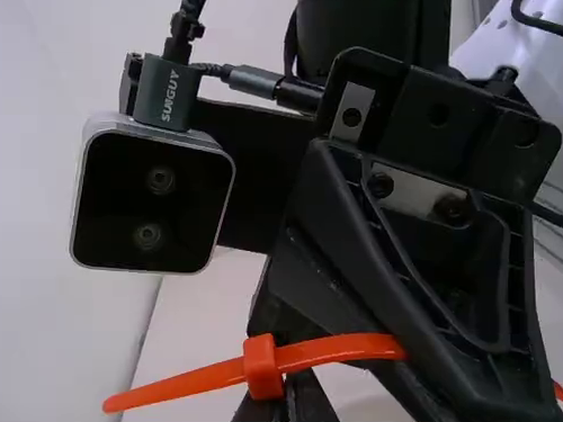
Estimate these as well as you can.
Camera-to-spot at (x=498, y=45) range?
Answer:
237 millimeters
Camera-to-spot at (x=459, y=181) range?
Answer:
128 millimeters
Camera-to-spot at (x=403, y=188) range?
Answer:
116 millimeters
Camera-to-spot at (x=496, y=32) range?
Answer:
244 millimeters
